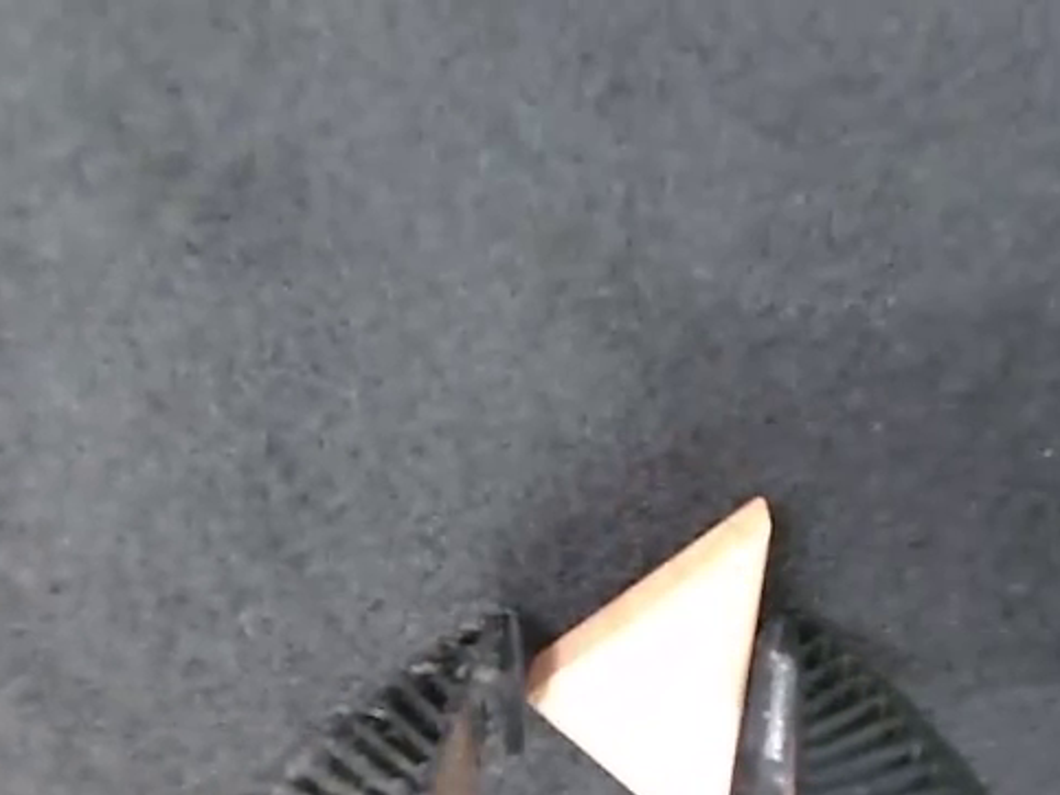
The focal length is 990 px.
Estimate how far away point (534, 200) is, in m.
0.09
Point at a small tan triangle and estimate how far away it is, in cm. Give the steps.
Pixel: (661, 686)
Endpoints: (548, 648), (747, 680)
Apparent size = sqrt((747 - 548)**2 + (680 - 648)**2) = 202 px
Physical size ~ 2.3 cm
Depth = focal length * physical size / apparent size = 990 * 2.3 / 202 = 11.3 cm
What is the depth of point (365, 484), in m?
0.11
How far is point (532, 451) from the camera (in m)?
0.11
